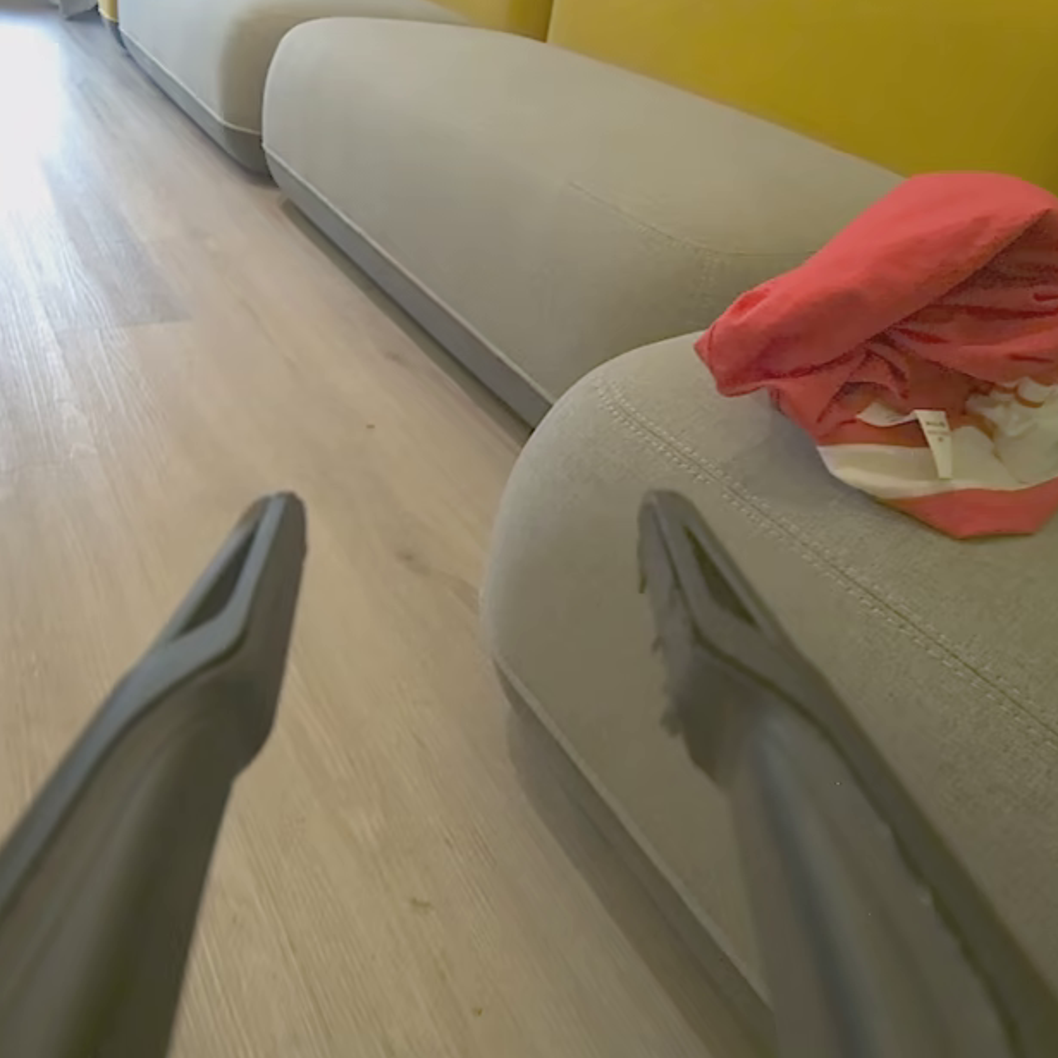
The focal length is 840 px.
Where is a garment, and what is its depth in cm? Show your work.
Position in the image: (922, 344)
Edges: (846, 228), (1048, 518)
Span in pixels = sqrt((1048 - 846)**2 + (518 - 228)**2) = 353 px
Physical span ~ 16.8 cm
Depth = focal length * physical span / span in pixels = 840 * 16.8 / 353 = 40.0 cm
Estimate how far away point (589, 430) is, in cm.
51.8
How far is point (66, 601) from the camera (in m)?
0.74
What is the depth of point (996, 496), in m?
0.39
